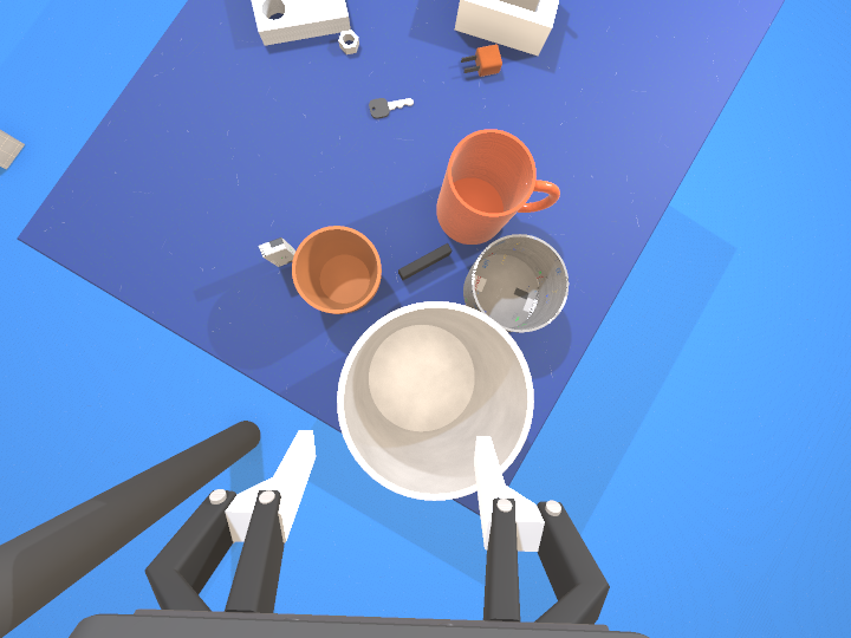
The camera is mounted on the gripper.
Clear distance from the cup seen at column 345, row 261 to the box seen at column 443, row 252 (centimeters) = 2.1
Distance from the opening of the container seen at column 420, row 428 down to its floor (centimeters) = 16.4
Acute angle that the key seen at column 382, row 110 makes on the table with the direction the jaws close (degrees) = 16
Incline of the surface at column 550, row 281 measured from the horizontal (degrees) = 87
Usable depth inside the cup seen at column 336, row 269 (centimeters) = 5.9
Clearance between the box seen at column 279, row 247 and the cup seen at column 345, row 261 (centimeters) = 1.4
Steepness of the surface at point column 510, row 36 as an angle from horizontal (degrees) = 90
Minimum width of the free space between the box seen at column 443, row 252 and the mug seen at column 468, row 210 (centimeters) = 1.3
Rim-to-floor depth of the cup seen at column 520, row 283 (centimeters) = 6.5
